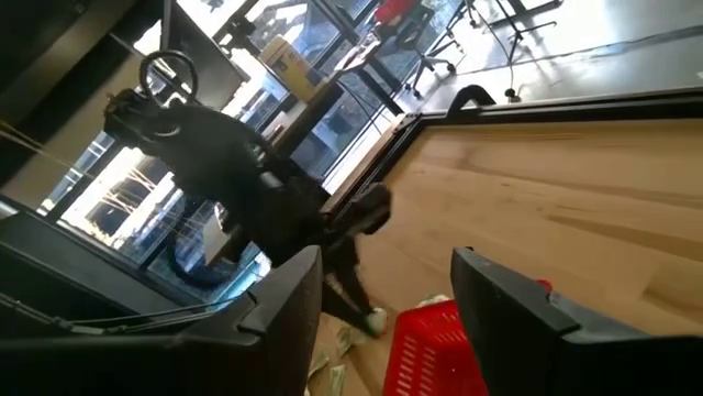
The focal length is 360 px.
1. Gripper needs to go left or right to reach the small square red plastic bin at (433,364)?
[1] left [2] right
2
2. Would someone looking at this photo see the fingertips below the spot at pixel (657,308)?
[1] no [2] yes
1
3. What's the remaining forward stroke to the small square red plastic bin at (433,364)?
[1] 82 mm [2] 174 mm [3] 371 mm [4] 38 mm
2
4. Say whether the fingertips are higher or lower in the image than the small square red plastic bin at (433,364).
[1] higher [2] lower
1
